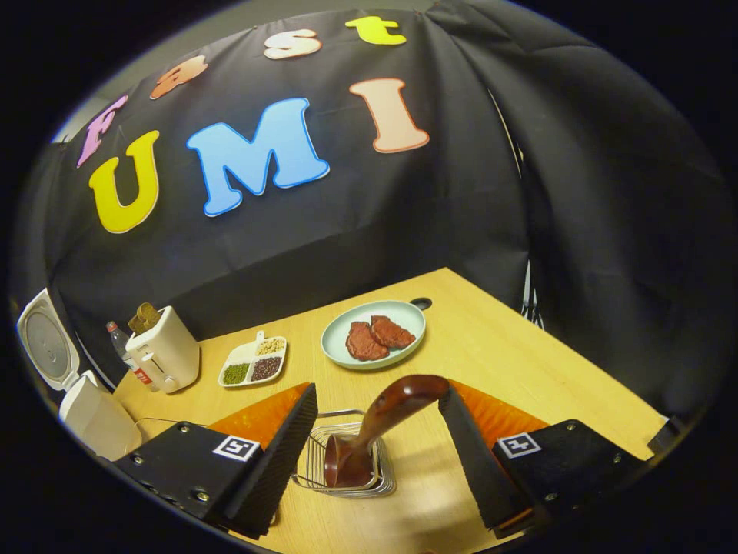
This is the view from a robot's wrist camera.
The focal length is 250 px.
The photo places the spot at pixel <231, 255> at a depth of 571 mm.
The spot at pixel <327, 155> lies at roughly 536 mm from the camera.
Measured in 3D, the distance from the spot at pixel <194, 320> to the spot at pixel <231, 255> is 274 mm.
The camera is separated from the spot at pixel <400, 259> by 643 mm.
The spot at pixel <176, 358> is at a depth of 393 mm.
